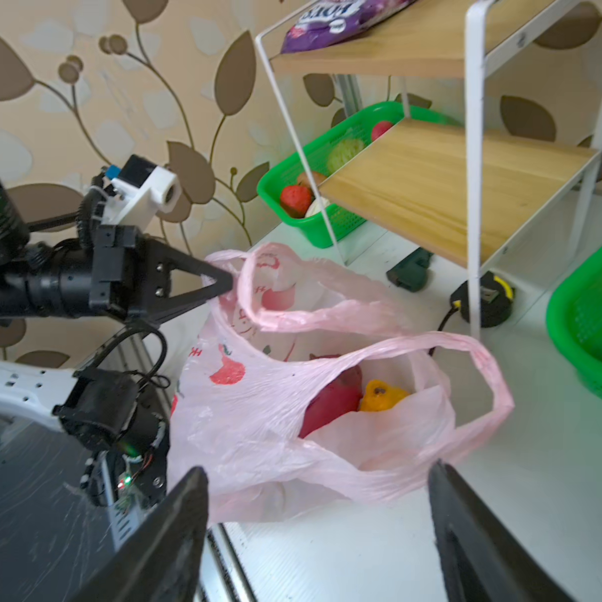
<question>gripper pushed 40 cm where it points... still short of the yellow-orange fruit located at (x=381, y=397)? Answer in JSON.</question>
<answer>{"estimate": false}</answer>
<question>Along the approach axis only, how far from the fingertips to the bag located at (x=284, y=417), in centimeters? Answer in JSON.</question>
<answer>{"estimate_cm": 11.8}</answer>
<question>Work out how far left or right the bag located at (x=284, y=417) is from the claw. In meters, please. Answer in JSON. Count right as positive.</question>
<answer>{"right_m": -0.023}</answer>
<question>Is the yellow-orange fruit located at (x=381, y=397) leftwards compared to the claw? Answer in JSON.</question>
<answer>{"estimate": false}</answer>
